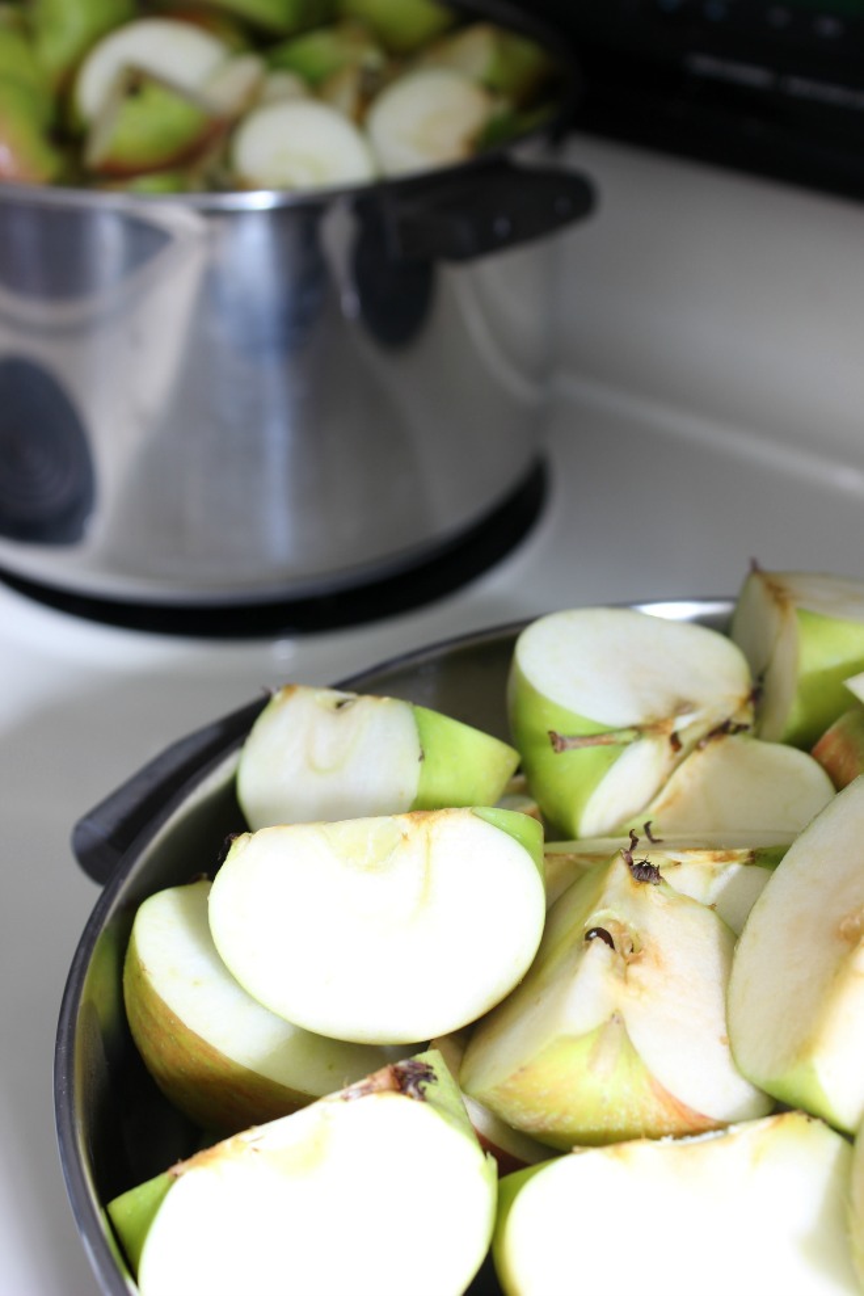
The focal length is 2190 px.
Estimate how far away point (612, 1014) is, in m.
0.417
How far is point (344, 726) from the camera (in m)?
0.491
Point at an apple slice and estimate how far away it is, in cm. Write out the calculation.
Location: (383, 920)
Edges: (213, 935), (543, 904)
Size in the image = sqrt((543 - 213)^2 + (935 - 904)^2) = 331 px
Actual size: about 6.6 cm
Distance = focal length * actual size / size in the image = 2190 * 6.6 / 331 = 43.7 cm
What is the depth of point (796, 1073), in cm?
40.8
